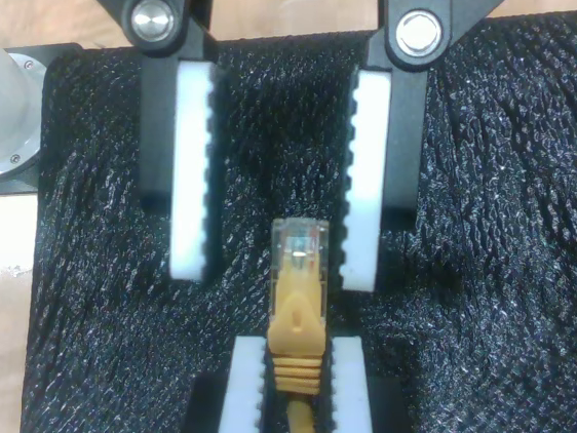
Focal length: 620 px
From the camera's viewpoint, the farther of the point at column 318, row 359 and the point at column 526, row 131 is the point at column 526, row 131.
The point at column 286, row 169 appears at a camera distance of 452 millimetres.
The distance between the lens and the point at column 495, row 162 is 428 millimetres.
Between the point at column 14, row 49 and the point at column 547, row 172, the one that comes first in depth is the point at column 547, row 172.
The point at column 119, row 74 lies at roughly 490 millimetres from the camera.
The estimated distance from the point at column 526, row 131 to the point at column 547, row 172 is 32 millimetres.
